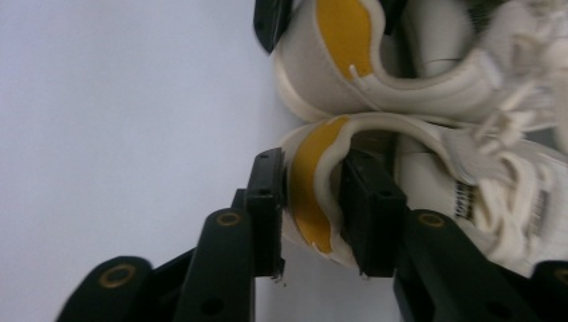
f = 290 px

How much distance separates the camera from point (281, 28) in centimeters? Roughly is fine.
11 cm from the camera.
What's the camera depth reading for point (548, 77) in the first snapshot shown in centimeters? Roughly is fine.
The depth is 7 cm.
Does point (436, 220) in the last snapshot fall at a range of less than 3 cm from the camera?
No.
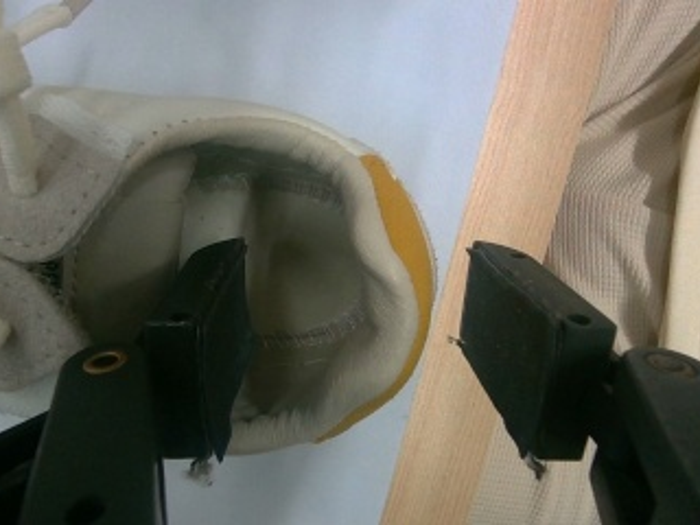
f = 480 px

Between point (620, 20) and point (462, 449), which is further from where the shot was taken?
Point (620, 20) is further.
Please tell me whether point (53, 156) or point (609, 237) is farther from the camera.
Point (609, 237).
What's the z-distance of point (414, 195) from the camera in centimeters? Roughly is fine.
Roughly 14 cm from the viewpoint.
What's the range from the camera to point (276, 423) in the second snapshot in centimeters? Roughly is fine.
The depth is 9 cm.
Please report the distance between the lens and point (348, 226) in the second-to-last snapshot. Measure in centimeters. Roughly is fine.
9 cm from the camera.
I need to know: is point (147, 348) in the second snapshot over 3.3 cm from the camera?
Yes.
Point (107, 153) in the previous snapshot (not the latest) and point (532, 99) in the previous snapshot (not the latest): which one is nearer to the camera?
Point (532, 99) in the previous snapshot (not the latest) is closer.
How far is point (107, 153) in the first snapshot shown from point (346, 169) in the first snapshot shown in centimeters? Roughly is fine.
Roughly 12 cm in a straight line.
